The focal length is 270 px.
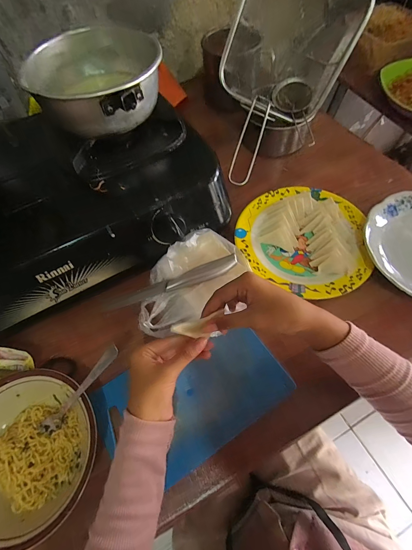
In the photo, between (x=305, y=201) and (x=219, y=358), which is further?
(x=305, y=201)

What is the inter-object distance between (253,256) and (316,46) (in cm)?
68.6

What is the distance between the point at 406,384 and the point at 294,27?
0.908 meters

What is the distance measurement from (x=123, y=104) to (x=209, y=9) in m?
0.535

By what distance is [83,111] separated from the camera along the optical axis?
1.183ft

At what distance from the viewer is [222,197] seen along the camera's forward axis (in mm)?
451

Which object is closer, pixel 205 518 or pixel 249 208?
pixel 205 518

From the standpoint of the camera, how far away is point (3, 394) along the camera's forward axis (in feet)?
1.029

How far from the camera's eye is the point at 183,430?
0.324m

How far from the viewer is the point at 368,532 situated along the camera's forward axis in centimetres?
34.8

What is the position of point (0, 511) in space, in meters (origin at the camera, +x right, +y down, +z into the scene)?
(-0.227, 0.261, 0.265)

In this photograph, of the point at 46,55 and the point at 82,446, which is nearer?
the point at 82,446

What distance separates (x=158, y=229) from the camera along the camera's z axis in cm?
40.4

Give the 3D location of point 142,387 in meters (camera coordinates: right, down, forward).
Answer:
(-0.066, 0.117, 0.266)

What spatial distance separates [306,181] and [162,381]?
1.684ft

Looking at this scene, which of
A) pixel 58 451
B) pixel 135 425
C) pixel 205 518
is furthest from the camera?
pixel 205 518

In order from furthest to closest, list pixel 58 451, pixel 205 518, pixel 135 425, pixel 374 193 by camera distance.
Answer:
pixel 374 193
pixel 205 518
pixel 58 451
pixel 135 425

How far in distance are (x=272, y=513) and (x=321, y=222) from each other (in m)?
0.434

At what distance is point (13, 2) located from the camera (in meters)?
0.487

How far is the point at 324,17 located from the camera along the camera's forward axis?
0.714 meters

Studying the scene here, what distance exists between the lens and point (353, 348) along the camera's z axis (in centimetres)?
28.6

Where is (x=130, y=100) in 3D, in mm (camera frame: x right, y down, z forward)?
(-99, -223, 355)

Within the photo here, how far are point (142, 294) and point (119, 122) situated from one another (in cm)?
26.0
